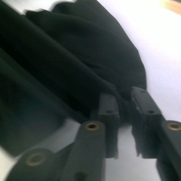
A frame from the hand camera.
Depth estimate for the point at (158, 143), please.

about 7.3 cm

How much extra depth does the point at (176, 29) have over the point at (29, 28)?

about 15.9 cm

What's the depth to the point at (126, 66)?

about 20.4 cm

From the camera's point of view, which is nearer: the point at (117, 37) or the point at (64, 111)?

the point at (64, 111)

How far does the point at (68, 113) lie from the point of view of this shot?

about 13.9 cm

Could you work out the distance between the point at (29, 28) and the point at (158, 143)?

about 11.3 cm

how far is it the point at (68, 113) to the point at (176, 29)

about 26.0 cm

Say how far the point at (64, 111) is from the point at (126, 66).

about 10.5 cm

